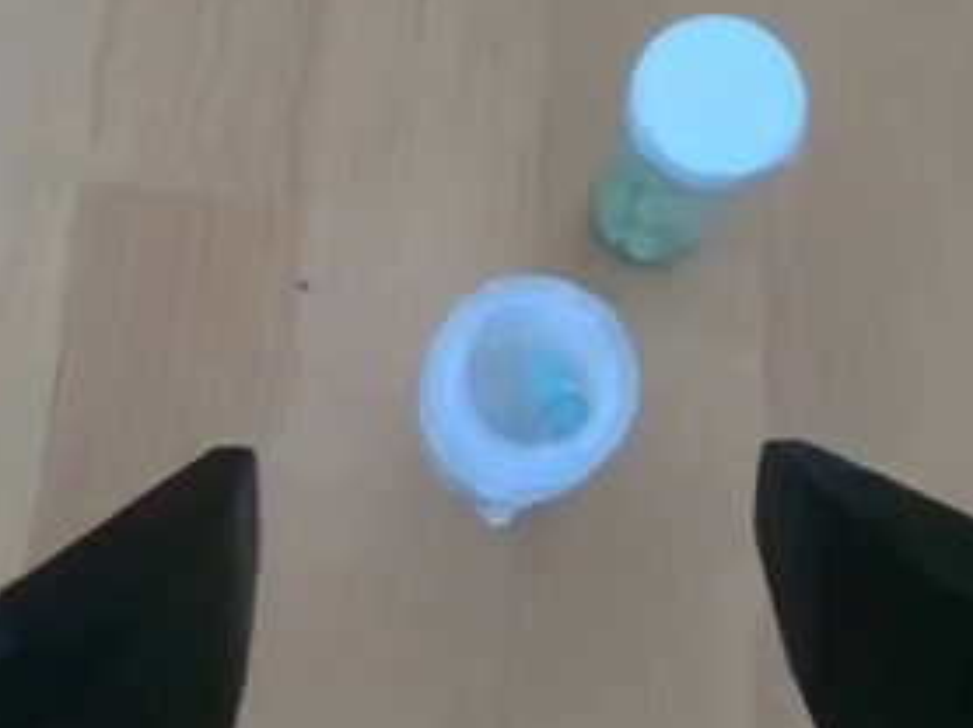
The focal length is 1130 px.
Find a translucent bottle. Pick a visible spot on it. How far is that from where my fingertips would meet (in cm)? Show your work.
Where the fingertips would meet: pixel (533, 495), depth: about 10.9 cm
Translucent bottle: pixel (719, 92), depth: about 17.1 cm
Ahead = object depth - fingertip depth = 17.1 - 10.9 = 6.2 cm
Right of the fingertips: about 3.4 cm
Down from the fingertips: about -5.0 cm
Straight-line distance = sqrt(ahead^2 + right^2 + down^2) = sqrt(6.2^2 + 3.4^2 + (-5.0)^2) = 8.7 cm
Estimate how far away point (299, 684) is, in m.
0.213
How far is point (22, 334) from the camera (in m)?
0.229
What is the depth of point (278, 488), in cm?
22.1
